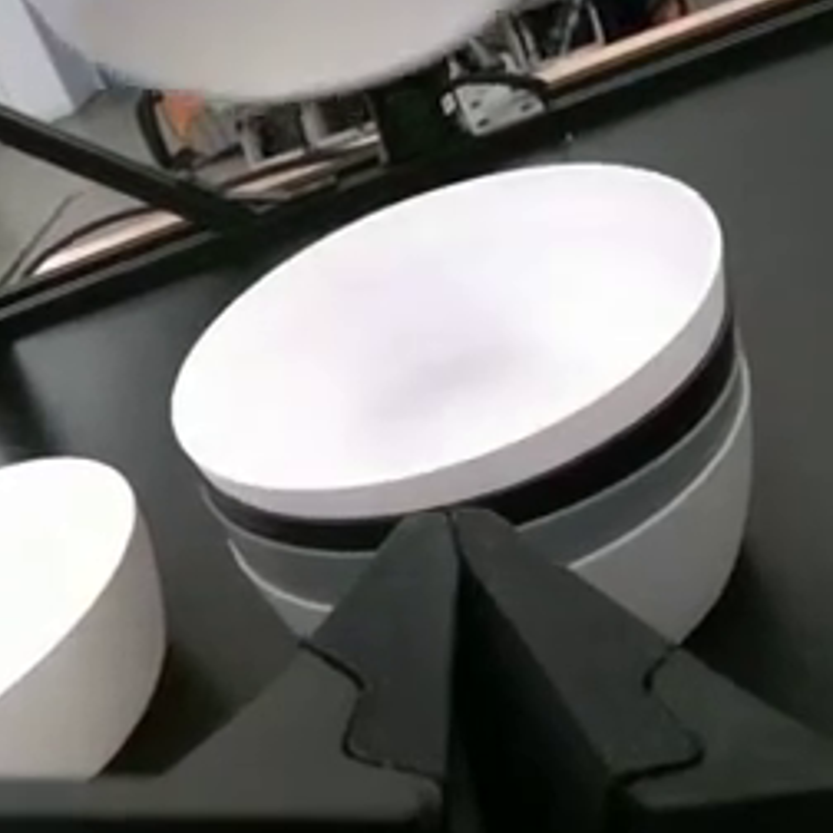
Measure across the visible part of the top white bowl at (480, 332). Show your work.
True size ≈ 14.1 cm
Opposite edges: (182, 448), (721, 246)
Apparent size = √((721 − 182)² + (448 − 246)²) = 576 px
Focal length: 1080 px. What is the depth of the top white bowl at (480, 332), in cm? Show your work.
Depth = focal length × true size ÷ apparent size = 1080 × 14.1 ÷ 576 = 26.4 cm
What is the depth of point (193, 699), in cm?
34.9
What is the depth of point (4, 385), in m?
0.68
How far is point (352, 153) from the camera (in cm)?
77.3
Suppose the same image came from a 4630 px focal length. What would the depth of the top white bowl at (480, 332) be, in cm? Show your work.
Depth = focal length × true size ÷ apparent size = 4630 × 14.1 ÷ 576 = 113.3 cm
